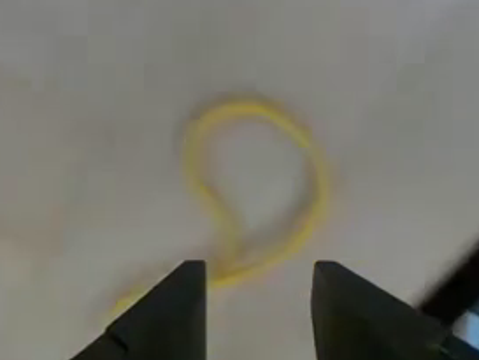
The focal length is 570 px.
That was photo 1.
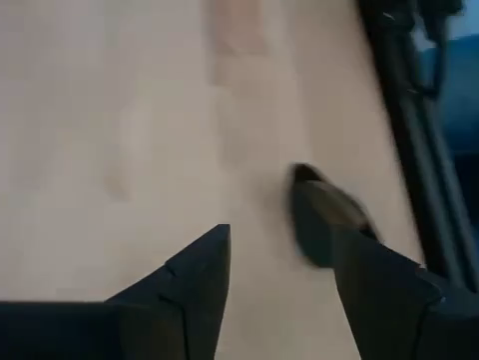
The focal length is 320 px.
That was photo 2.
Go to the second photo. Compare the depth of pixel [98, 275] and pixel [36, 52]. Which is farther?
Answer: Pixel [36, 52]
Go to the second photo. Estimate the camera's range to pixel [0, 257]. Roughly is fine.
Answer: 142mm
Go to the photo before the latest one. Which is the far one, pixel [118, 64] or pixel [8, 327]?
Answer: Pixel [8, 327]
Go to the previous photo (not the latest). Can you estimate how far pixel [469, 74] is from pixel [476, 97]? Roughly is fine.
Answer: 6mm
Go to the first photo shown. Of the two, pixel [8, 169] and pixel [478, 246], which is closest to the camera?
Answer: Pixel [8, 169]
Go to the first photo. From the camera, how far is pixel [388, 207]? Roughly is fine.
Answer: 140mm
